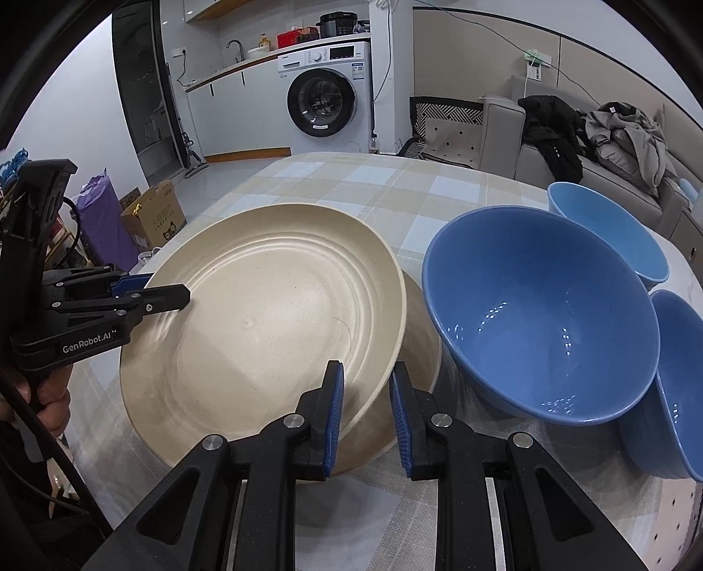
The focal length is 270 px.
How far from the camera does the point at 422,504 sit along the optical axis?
0.472 ft

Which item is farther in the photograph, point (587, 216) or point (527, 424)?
point (587, 216)

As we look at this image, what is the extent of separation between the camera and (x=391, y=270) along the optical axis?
155mm

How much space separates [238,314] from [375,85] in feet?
5.969

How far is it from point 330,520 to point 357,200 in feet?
1.342

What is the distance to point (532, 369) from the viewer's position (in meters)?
0.189

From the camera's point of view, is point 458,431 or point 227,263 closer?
point 458,431

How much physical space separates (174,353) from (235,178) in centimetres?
223.4

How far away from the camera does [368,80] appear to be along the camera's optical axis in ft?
4.228

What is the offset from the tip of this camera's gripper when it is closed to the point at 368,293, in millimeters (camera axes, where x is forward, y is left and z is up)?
(40, -2, 43)

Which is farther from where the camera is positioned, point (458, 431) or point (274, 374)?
point (274, 374)

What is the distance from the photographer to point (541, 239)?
0.201 meters

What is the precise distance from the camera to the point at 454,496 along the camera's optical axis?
46mm

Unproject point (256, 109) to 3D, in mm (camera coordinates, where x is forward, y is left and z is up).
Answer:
(1722, 915, 1654)

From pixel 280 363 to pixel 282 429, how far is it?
0.307ft

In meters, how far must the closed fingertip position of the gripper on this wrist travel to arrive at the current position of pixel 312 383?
0.041

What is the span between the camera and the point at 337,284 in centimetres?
18.0

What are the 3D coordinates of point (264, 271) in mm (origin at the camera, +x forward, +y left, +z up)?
(189, 73, 24)

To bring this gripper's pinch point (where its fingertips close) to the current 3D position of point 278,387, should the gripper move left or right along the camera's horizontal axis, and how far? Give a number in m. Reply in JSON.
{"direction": "left", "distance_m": 0.053}

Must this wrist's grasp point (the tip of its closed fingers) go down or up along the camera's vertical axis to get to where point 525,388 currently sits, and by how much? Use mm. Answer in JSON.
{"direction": "down", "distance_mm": 32}

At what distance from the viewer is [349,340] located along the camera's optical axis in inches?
6.31

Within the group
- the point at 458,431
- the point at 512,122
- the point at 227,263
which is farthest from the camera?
the point at 512,122

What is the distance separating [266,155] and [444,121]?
1.603 metres

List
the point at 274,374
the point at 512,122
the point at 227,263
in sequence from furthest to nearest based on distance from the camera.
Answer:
1. the point at 512,122
2. the point at 227,263
3. the point at 274,374

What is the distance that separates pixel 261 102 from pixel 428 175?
210.2cm

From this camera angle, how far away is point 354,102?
1.394 metres

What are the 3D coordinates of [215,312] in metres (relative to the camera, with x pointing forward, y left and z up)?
(0.176, 0.109, -0.007)
